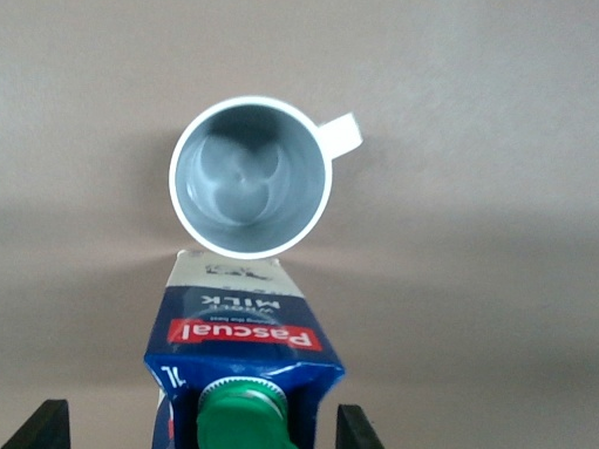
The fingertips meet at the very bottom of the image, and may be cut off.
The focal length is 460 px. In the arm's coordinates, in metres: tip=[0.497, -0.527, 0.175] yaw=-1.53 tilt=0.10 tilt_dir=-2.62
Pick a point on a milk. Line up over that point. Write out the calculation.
Milk: pixel (240, 410)
Spot straight below the gripper: (203, 428)
Gap right in the picture ≈ 0.013 m
Gap up in the picture ≈ 0.017 m
Picture right, in the arm's axes = (cos(yaw), sin(yaw)) = (cos(-1.53), sin(-1.53)) = (0.041, -0.999)
Picture up, in the arm's axes = (-sin(yaw), cos(yaw)) = (0.999, 0.041)
Move = gap right × picture right + gap up × picture up = 0.013 × (0.041, -0.999) + 0.017 × (0.999, 0.041) = (0.018, -0.012) m
New position = tip + move = (0.497, -0.527) + (0.018, -0.012) = (0.515, -0.539) m
Distance to move = √(0.018² + (-0.012)²) = 0.022 m
Lined up already (within 0.02 m)? 0.022 ≥ 0.02, so no
